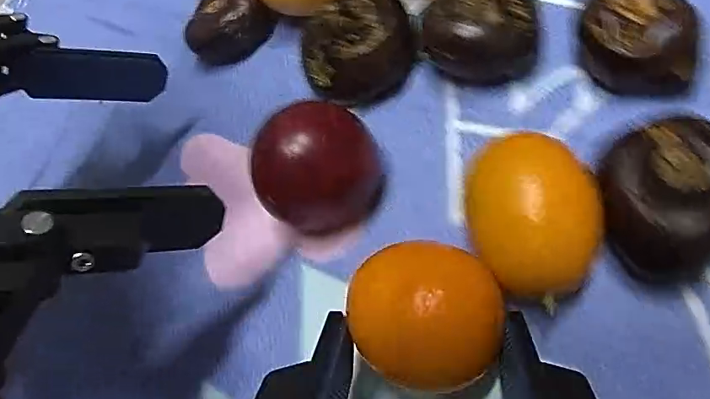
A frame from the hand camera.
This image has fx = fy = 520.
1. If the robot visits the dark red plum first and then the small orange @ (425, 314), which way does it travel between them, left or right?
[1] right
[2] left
[1] right
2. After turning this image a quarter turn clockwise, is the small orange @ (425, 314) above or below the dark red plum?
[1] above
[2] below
[2] below
